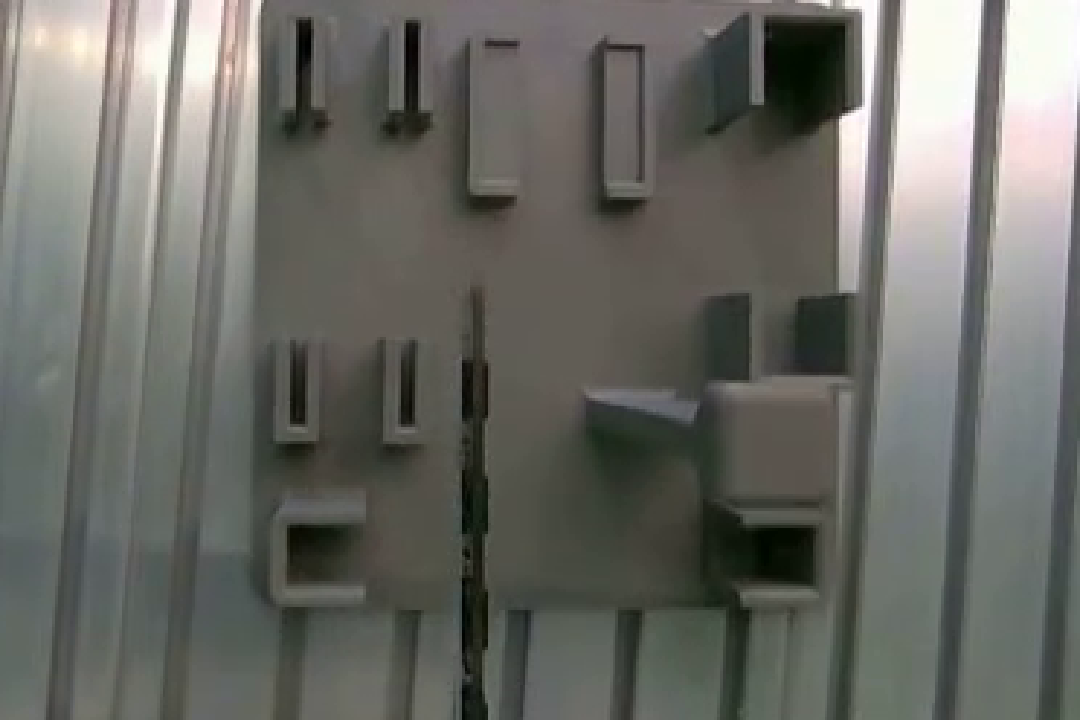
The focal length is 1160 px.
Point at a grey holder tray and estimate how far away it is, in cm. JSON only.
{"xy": [616, 161], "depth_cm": 39.9}
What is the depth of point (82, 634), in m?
0.400
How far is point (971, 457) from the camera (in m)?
0.417
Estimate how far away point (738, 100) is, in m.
0.384
